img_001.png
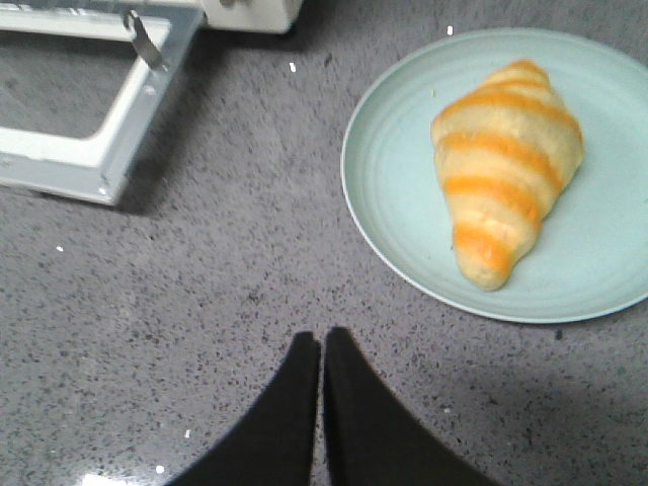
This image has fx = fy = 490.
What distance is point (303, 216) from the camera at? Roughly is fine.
0.31 meters

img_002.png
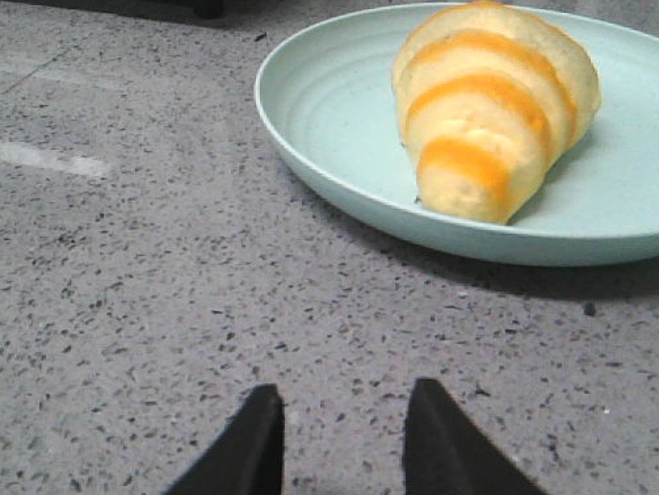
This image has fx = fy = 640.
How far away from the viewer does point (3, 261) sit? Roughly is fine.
0.21 meters

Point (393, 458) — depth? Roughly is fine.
0.15 meters

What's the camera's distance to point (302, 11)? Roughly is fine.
0.40 meters

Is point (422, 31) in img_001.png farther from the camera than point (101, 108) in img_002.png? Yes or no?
yes

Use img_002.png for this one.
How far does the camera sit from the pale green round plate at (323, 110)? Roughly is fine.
0.28 meters

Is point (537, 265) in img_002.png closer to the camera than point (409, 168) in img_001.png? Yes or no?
yes

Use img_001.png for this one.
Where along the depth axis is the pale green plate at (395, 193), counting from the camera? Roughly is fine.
0.31 meters

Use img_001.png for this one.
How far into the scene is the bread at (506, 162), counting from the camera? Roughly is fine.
0.26 meters

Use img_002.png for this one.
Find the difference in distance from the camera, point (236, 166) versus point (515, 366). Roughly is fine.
0.08 meters

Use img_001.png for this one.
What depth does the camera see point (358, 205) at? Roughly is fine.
0.29 meters

